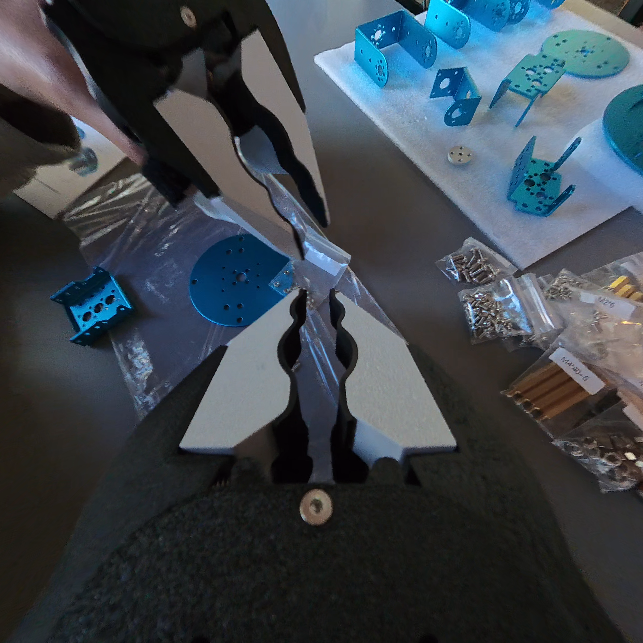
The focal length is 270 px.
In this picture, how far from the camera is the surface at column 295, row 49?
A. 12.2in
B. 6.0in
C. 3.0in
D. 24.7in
A.
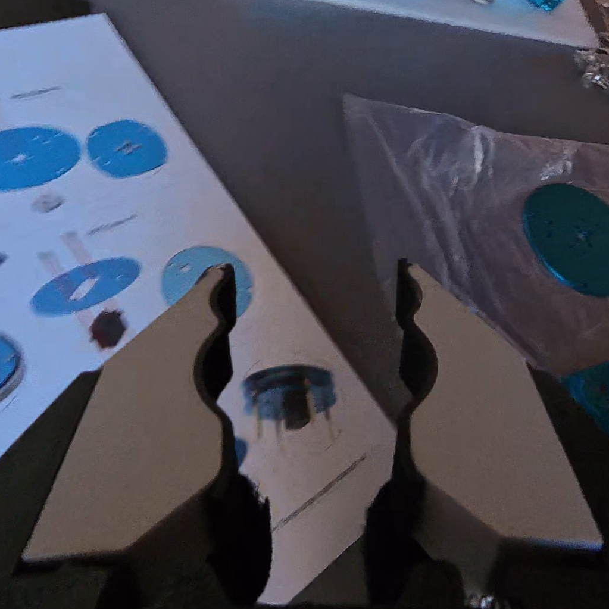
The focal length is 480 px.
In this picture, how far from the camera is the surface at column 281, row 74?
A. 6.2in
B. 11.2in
B.
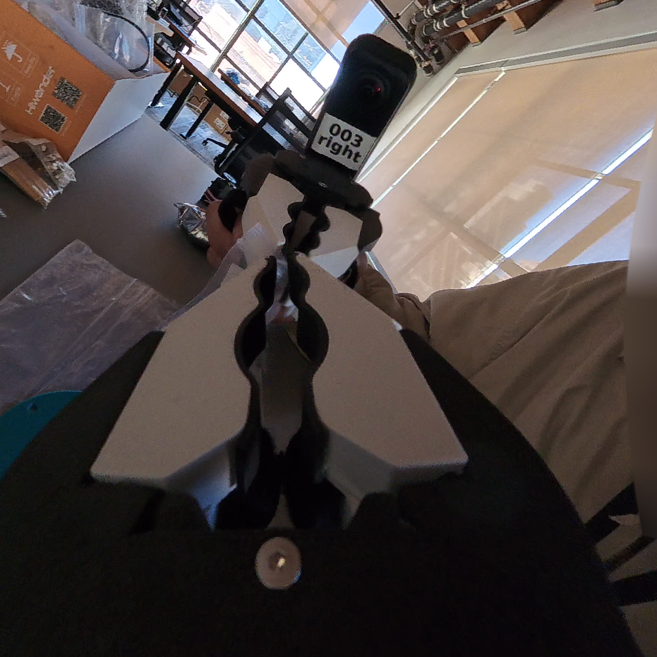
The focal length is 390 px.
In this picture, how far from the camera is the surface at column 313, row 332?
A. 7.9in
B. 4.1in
B.
